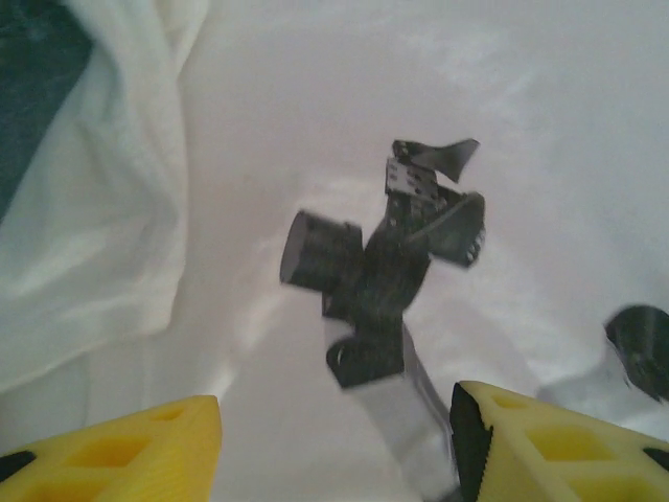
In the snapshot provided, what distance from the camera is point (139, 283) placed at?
0.598 feet

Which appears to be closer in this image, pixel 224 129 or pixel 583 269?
pixel 224 129

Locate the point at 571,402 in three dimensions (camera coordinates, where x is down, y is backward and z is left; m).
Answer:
(0.087, -0.235, -0.140)

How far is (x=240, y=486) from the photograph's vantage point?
7.28 inches

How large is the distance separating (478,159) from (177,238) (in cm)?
16.9

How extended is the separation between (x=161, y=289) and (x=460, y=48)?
0.211 meters

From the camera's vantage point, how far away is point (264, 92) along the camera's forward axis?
20.6 centimetres

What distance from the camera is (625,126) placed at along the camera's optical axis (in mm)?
267

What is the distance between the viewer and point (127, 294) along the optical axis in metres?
0.181

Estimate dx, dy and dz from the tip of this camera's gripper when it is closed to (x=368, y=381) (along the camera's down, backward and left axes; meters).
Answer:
(0.030, -0.111, -0.018)

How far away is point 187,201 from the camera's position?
0.627ft

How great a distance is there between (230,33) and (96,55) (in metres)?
0.063

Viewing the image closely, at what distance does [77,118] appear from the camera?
0.598 ft

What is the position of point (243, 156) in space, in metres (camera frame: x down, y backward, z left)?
(-0.047, -0.200, 0.042)

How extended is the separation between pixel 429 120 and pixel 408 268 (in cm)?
8.4

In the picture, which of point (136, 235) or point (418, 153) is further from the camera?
point (418, 153)

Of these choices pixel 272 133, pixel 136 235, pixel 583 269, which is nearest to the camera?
pixel 136 235

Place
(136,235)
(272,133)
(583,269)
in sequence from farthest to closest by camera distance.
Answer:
1. (583,269)
2. (272,133)
3. (136,235)

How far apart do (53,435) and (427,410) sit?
0.170 metres

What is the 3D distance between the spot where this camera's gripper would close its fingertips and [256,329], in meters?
0.106

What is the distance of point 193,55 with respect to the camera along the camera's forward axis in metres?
0.198

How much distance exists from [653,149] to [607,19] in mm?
92

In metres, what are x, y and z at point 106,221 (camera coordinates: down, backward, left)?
(-0.014, -0.181, 0.099)

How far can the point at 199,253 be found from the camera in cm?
19.0

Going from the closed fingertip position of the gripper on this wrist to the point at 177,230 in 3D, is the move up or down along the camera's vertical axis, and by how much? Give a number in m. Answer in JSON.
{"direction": "up", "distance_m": 0.045}

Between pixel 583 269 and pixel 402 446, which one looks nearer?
pixel 402 446

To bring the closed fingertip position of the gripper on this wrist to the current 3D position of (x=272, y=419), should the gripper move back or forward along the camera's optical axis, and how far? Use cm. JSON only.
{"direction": "forward", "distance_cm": 9.8}
